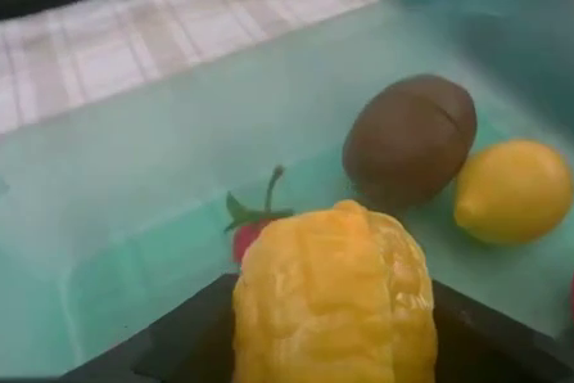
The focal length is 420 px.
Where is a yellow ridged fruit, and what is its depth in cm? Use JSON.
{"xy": [337, 347], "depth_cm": 7.7}
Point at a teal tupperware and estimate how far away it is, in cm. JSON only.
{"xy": [77, 219], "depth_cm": 17.9}
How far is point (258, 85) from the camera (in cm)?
18.1
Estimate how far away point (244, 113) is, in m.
0.186
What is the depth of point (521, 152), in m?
0.163
